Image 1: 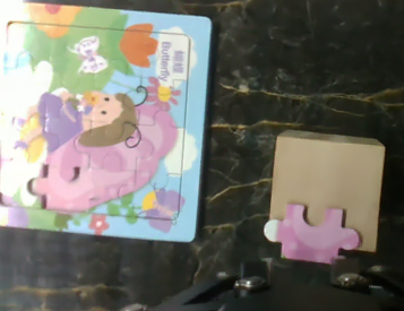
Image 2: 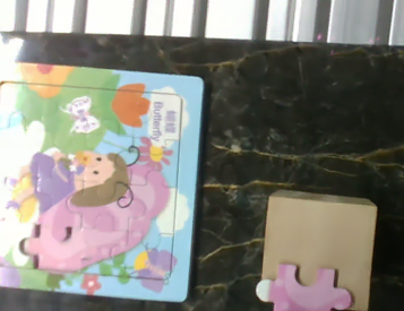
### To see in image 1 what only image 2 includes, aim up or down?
up

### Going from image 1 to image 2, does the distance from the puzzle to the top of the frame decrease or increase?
increase

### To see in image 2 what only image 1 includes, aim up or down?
down

